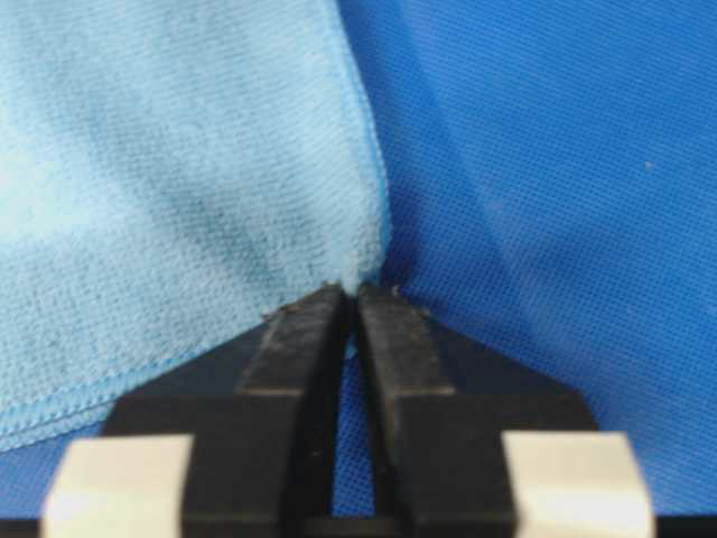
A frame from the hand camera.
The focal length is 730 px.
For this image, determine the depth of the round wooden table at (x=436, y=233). no round wooden table in this image
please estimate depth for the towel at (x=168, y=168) 15.6 centimeters
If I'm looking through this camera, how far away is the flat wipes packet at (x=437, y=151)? no flat wipes packet in this image
